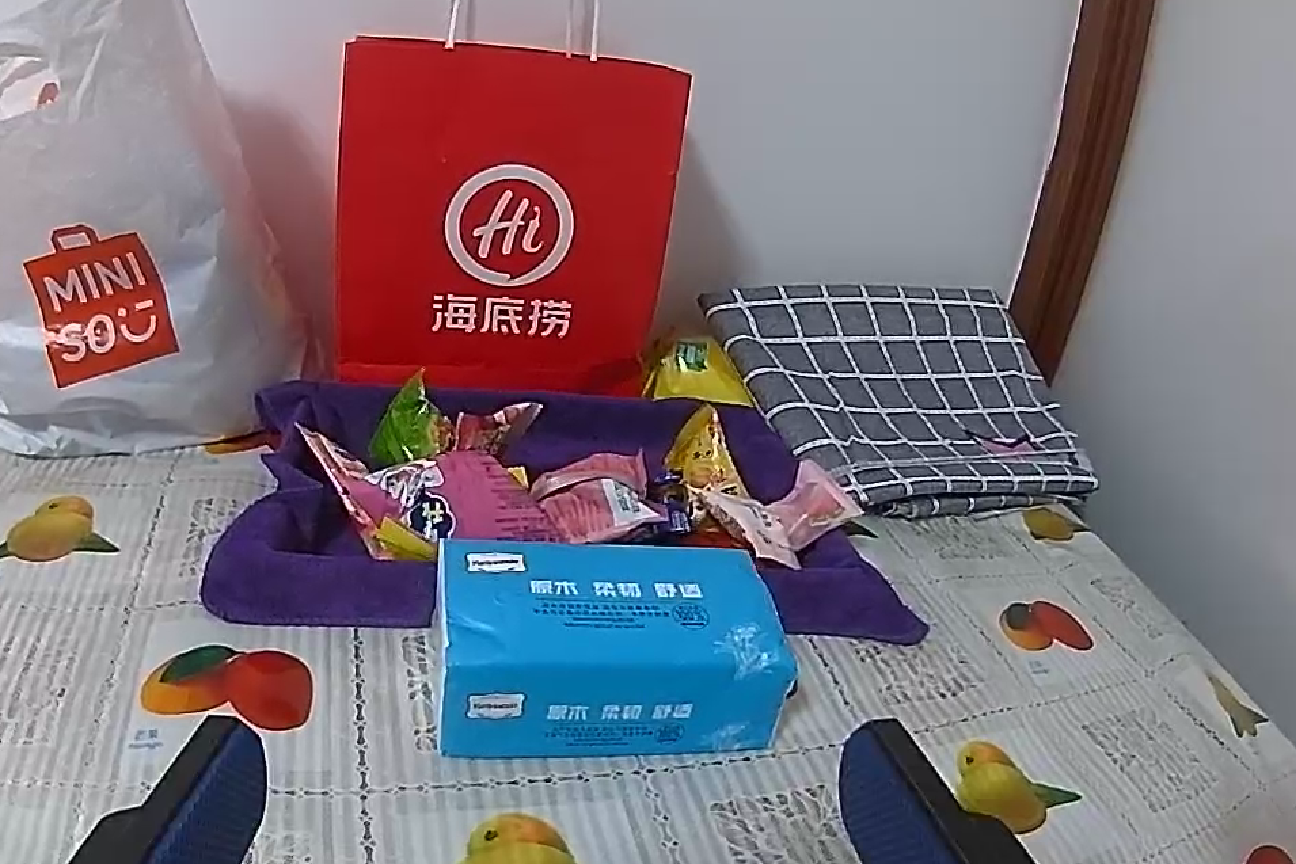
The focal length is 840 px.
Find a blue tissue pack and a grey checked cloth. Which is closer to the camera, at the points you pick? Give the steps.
Blue tissue pack: at (570, 649), depth: about 33.7 cm
Grey checked cloth: at (909, 391), depth: about 66.1 cm
Comparison: 33.7 < 66.1
Answer: blue tissue pack
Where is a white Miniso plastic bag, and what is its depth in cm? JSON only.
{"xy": [95, 257], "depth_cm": 43.9}
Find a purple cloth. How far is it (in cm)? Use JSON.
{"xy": [292, 563], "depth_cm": 39.5}
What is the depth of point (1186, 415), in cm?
61.5
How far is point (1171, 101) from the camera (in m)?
0.569
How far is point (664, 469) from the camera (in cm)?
55.5
